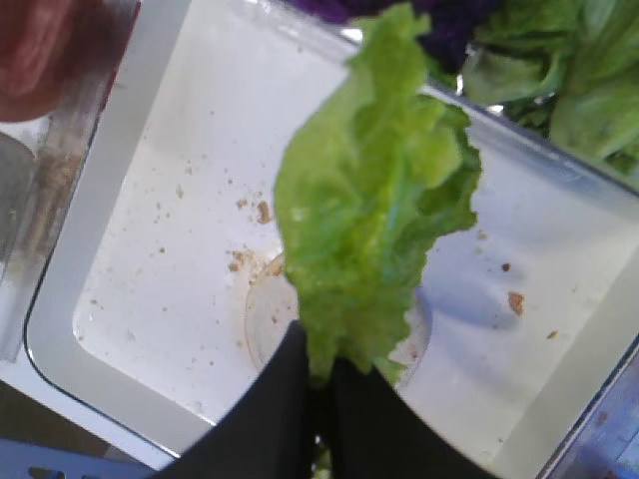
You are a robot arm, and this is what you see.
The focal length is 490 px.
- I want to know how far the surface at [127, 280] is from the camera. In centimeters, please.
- The camera is 26.8 centimeters from the surface at [127, 280].
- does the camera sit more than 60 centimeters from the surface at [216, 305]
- no
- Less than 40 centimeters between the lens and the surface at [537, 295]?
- yes
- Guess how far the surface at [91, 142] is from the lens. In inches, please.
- Roughly 9.3 inches.
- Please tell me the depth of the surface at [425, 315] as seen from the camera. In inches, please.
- Somewhere near 9.3 inches.
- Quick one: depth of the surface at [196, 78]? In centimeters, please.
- It's roughly 24.3 centimeters from the lens.
